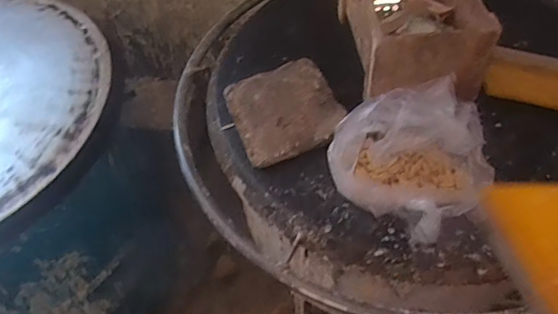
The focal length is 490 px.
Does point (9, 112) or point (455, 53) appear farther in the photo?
point (9, 112)

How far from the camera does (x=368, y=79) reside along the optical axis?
0.699 metres

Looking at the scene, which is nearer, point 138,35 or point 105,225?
point 105,225

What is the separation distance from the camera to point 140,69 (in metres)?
1.480

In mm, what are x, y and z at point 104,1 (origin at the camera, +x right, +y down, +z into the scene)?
(-457, -409, 1272)

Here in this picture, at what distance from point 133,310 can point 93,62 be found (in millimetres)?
672

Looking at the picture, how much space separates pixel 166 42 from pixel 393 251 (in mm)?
1001

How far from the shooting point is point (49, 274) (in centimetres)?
90.2

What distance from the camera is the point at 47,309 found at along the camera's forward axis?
0.969 metres

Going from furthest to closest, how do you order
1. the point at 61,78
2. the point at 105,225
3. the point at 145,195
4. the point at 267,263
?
1. the point at 145,195
2. the point at 105,225
3. the point at 61,78
4. the point at 267,263

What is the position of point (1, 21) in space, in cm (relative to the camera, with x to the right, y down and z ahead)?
(-55.6, -27.2, 97.3)

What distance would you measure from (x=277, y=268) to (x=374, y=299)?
0.199 meters

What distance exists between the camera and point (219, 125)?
0.748 metres

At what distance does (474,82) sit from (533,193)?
0.990 ft

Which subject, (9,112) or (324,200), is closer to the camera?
(324,200)

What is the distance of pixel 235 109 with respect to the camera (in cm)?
74.2

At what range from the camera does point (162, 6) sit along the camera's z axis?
1280 millimetres

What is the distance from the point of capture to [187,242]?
4.465 feet

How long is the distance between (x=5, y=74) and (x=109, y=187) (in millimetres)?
277

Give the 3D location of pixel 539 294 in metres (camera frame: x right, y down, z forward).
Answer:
(0.263, 0.139, 0.491)

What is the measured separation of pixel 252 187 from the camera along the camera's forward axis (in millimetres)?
673

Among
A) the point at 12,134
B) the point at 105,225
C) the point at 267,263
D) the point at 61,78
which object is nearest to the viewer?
the point at 267,263

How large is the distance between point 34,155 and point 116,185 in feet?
0.834
